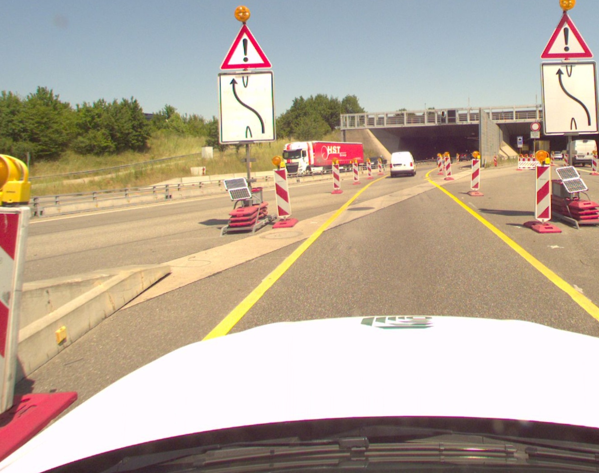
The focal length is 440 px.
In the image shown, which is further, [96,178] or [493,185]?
[96,178]

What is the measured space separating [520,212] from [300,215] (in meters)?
5.57

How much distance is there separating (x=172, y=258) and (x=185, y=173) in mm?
44152

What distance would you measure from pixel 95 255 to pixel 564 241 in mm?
7992

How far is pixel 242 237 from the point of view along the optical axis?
8.88 meters

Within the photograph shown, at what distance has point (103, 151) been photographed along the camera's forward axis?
6159cm

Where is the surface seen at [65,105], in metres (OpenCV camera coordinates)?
(-32.35, -18.75, 67.77)

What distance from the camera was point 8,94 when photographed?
5249 centimetres

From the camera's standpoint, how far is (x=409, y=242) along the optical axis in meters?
7.30

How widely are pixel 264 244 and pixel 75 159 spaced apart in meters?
56.8

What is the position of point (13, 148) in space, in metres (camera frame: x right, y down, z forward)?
(-28.27, -9.27, 50.51)

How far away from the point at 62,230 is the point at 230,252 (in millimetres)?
8188

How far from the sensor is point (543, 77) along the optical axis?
8353 mm

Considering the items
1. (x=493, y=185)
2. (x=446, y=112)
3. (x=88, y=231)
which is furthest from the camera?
(x=446, y=112)

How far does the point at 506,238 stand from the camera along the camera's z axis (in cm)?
710

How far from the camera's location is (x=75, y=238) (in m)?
11.3

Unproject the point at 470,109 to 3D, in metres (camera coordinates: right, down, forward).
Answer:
(28.14, -20.23, 66.41)

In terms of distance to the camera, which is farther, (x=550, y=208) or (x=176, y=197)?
(x=176, y=197)

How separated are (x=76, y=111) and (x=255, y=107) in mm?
60137

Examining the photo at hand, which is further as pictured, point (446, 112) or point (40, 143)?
point (446, 112)

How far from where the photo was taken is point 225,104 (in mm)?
10140

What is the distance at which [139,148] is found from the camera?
69961 mm

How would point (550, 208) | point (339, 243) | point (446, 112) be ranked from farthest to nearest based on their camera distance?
point (446, 112) → point (550, 208) → point (339, 243)
